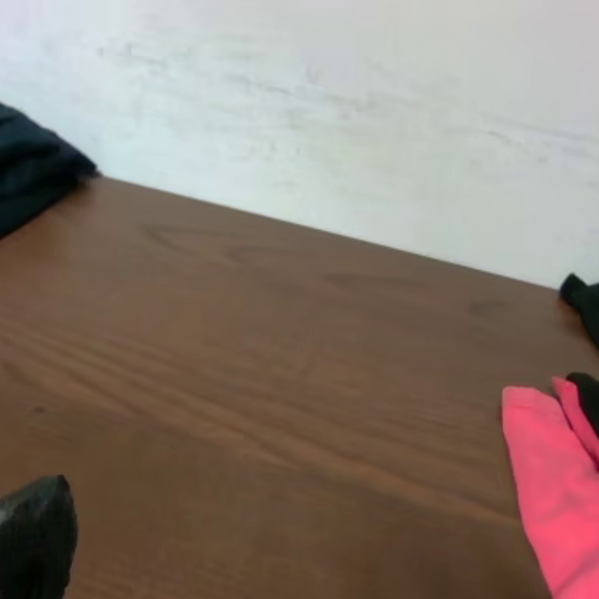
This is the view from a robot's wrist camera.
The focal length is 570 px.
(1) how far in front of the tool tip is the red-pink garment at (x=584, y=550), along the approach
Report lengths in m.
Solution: Around 0.150 metres forward.
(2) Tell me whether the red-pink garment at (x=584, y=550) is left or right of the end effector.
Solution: Easy: right.
